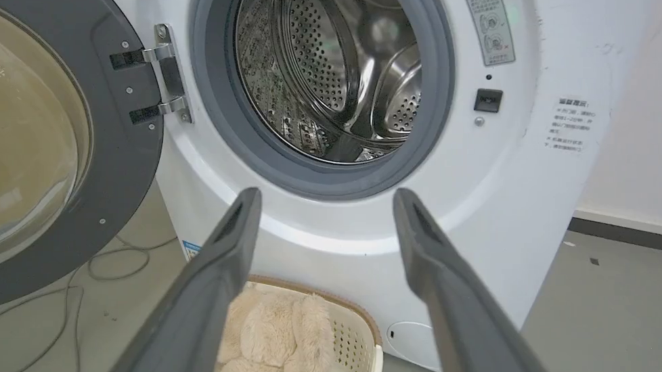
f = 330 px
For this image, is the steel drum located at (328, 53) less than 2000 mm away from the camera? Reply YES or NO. YES
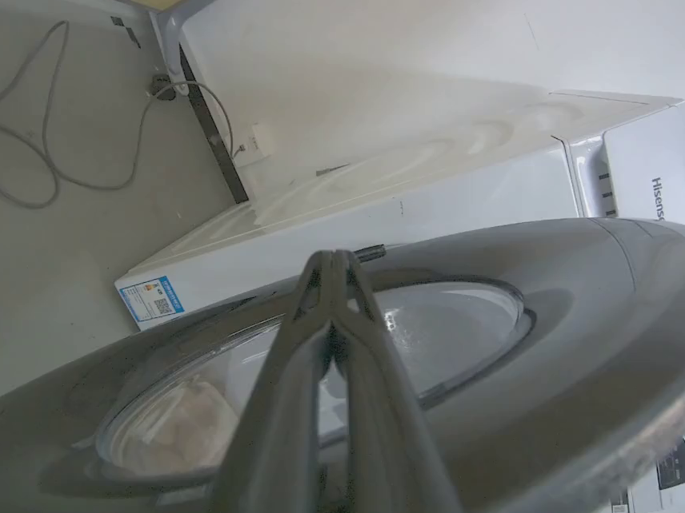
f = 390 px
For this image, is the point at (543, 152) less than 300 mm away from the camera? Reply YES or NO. NO
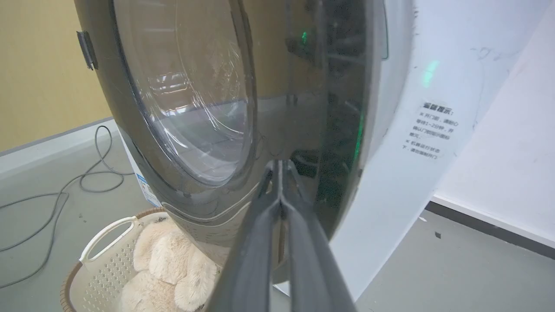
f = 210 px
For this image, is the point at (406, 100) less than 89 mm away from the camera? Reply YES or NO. NO
